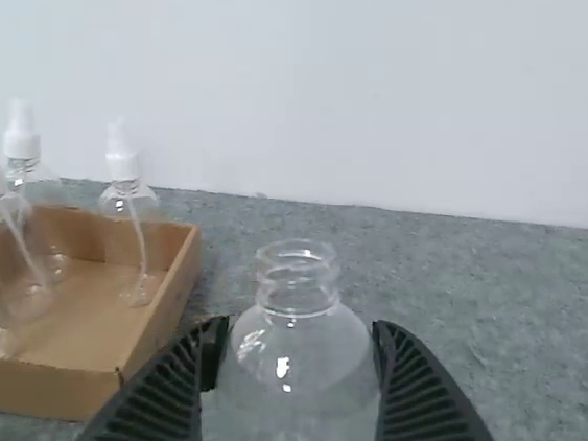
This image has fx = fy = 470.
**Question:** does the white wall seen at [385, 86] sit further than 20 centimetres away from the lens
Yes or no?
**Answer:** yes

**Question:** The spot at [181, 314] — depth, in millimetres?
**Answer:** 367 millimetres

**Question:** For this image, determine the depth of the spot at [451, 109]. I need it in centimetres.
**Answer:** 47.1 centimetres

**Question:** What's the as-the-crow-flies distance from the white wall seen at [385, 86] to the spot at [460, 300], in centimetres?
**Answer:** 21.7 centimetres

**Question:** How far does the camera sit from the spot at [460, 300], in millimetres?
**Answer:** 409 millimetres

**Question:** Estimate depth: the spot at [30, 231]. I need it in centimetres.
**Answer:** 37.0 centimetres

